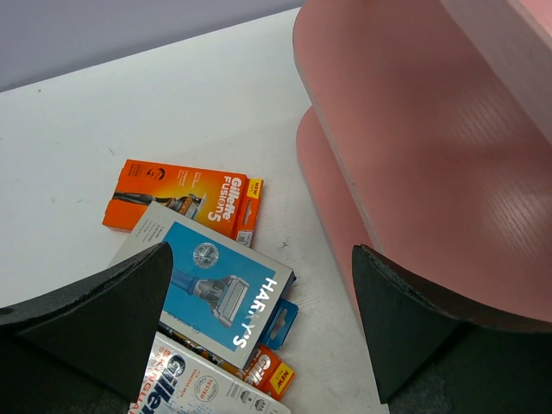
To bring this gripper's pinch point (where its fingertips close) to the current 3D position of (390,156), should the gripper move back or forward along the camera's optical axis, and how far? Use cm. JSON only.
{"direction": "forward", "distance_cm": 9.9}

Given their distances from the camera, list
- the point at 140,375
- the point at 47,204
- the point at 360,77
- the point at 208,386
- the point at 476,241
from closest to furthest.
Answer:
the point at 140,375 < the point at 476,241 < the point at 360,77 < the point at 208,386 < the point at 47,204

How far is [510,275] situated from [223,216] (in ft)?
1.001

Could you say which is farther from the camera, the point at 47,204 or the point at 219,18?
the point at 219,18

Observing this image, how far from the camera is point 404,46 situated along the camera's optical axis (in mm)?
289

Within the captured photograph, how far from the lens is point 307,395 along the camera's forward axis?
36.3 centimetres

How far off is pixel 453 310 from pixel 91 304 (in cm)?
8.7

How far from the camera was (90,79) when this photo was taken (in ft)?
1.879

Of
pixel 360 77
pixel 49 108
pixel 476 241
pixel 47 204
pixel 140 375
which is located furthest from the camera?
pixel 49 108

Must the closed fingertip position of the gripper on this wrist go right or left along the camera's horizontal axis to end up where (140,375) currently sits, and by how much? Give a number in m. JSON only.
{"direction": "left", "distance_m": 0.041}

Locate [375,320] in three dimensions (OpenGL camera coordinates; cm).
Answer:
(3.5, -3.8, -11.6)

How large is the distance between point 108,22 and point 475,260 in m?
0.604

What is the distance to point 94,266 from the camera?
44.2 cm

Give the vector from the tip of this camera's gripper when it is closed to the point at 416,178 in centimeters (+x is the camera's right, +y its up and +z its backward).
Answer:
(10.5, 4.0, -8.9)

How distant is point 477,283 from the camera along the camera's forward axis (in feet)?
0.681

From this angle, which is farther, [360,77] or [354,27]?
[354,27]

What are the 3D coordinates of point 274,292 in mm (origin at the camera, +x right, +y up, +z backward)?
(1, -84, -350)

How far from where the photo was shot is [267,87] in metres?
0.530

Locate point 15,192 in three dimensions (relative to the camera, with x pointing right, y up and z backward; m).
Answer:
(-0.386, 0.027, -0.499)

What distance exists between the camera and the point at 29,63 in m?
0.555

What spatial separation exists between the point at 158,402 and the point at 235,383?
0.078 metres

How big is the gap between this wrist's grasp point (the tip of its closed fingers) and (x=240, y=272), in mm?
221

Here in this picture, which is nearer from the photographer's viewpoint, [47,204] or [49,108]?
[47,204]

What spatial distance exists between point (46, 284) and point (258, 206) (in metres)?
0.296

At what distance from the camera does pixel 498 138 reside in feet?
0.815

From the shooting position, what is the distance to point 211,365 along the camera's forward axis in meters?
0.342
